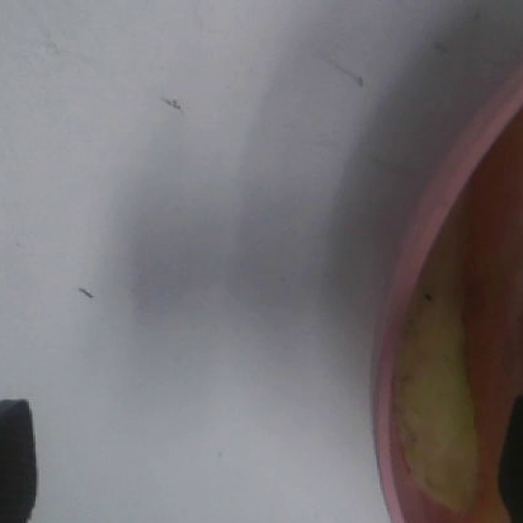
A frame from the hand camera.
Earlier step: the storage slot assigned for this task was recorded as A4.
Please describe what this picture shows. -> The picture shows part of a pink, round-rimmed dish holding a pale yellowish item, resting on a whitish surface with a few small dark marks, with dark gripper parts at the lower edges.
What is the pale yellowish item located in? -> In the pink dish
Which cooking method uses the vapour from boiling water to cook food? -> Steaming
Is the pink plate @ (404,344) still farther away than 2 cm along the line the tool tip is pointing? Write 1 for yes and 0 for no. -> 1
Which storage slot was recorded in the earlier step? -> A4
